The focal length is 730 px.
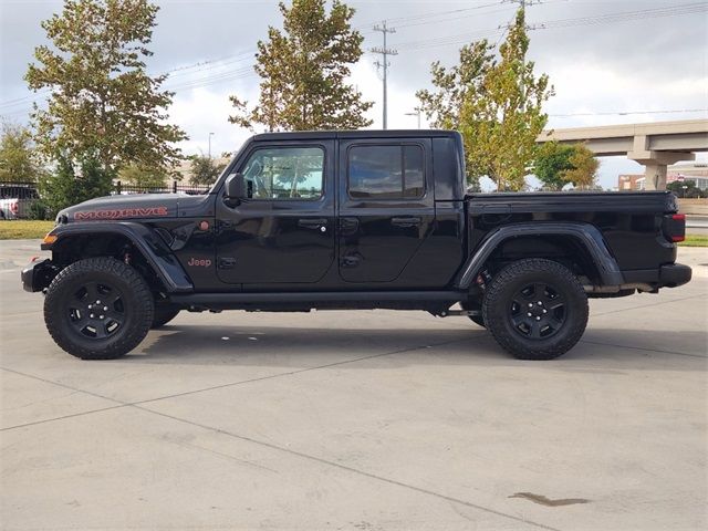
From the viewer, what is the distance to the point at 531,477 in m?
3.75

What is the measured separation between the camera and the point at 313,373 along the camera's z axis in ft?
19.7

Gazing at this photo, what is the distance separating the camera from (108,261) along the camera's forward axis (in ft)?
21.2

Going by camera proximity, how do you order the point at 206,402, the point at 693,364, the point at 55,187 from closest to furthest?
the point at 206,402, the point at 693,364, the point at 55,187

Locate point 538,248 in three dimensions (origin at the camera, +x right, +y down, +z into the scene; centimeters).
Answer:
(170, -16, 672)

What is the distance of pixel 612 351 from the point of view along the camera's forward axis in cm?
697

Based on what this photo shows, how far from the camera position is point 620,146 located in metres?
78.7

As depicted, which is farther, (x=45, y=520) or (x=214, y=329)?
(x=214, y=329)

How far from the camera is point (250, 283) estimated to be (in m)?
6.55

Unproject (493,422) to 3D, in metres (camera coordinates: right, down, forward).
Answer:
(0.90, 1.01, 4.69)

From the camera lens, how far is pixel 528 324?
652 centimetres

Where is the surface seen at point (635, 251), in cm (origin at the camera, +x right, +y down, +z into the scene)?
(247, -12, 639)

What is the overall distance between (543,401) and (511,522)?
2.06 metres

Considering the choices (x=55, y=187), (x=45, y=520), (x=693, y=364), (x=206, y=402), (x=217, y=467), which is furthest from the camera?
(x=55, y=187)

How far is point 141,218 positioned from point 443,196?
8.84ft

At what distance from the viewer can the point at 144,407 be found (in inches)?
196

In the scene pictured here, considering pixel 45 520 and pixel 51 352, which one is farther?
pixel 51 352

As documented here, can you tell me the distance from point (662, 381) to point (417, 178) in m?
2.65

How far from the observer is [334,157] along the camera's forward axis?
659 centimetres

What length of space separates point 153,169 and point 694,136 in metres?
59.8

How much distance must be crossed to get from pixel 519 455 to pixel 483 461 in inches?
9.5

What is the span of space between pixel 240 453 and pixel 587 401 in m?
2.56
